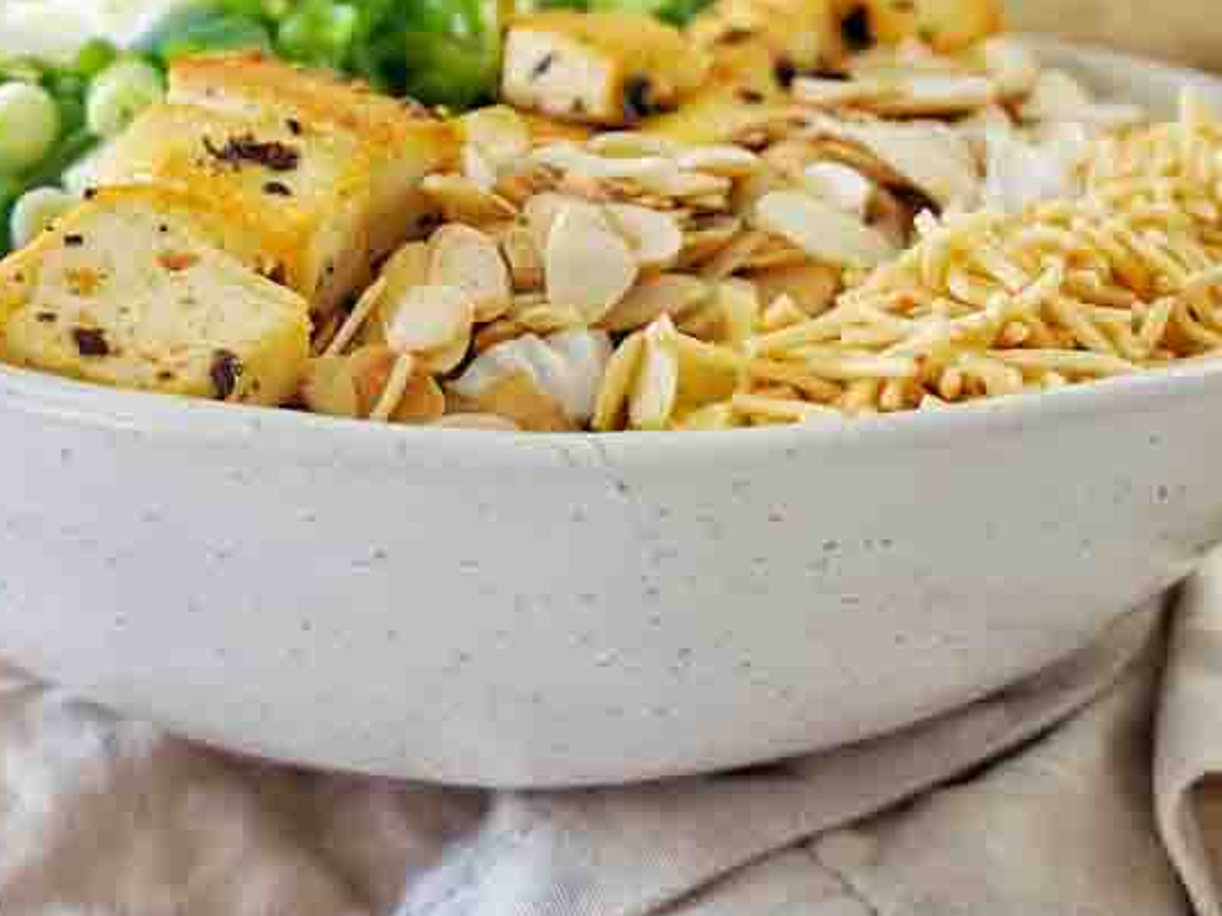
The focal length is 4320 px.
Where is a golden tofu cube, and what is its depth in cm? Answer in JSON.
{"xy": [286, 168], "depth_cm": 58.0}
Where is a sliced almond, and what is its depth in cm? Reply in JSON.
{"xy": [917, 155], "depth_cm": 63.9}
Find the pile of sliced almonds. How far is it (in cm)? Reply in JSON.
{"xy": [685, 246], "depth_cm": 60.8}
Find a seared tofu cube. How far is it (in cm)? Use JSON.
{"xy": [134, 304], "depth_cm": 55.0}
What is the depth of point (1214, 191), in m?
0.617
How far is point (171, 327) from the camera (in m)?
0.547
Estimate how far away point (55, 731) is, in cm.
60.6
